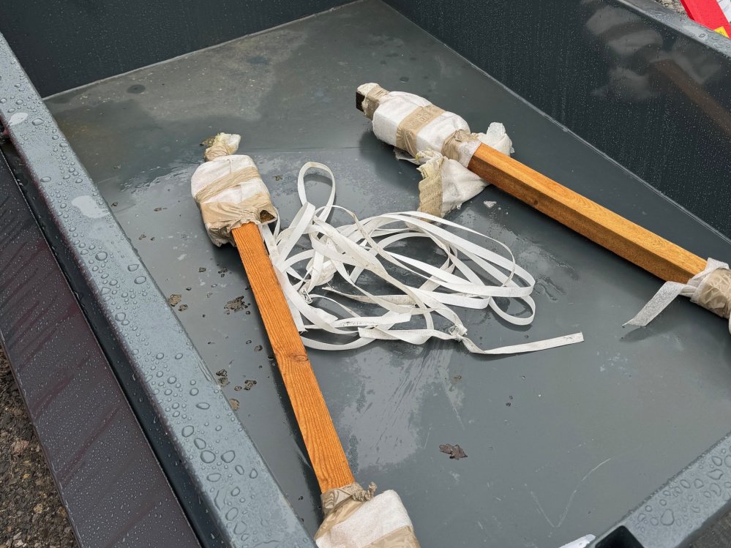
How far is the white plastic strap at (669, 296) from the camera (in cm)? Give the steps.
Opposite edges: (623, 326), (728, 266)
True span ≈ 23.8 cm
Span in pixels = sqrt((728 - 623)^2 + (326 - 266)^2) = 121 px
Focal length ≈ 830 px
Distance = focal length * true span / span in pixels = 830 * 23.8 / 121 = 163.3 cm
